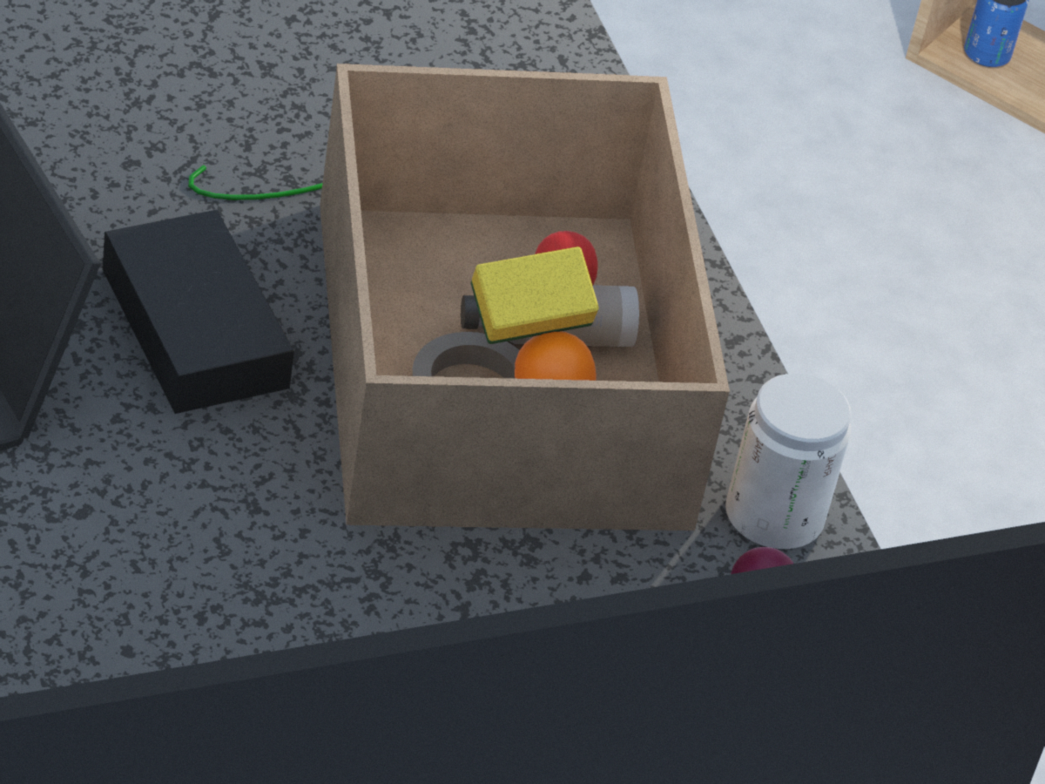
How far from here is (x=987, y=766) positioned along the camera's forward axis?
2.615 m

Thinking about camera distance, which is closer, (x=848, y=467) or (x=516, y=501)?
(x=516, y=501)

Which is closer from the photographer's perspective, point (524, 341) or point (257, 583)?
point (257, 583)

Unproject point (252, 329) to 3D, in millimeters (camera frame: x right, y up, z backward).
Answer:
(-234, 54, -2858)

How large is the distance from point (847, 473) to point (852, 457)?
0.094 ft

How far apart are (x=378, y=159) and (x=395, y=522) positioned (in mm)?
396

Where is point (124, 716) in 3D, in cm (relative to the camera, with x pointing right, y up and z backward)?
(-26.7, -21.8, -221.5)

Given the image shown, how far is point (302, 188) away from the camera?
10.041 feet

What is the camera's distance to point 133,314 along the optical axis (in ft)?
9.490

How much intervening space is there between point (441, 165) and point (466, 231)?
69 millimetres

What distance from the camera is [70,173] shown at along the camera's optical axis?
304.0 centimetres

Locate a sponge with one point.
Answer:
(534, 295)

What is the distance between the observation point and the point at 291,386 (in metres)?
2.884

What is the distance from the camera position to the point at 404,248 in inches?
119.06

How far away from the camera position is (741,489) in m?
2.798

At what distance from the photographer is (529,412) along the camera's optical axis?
8.862 feet

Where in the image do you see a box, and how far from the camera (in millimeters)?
(197, 311), 2865 millimeters

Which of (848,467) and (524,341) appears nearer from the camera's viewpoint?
(524,341)

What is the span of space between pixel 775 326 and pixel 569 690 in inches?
74.68
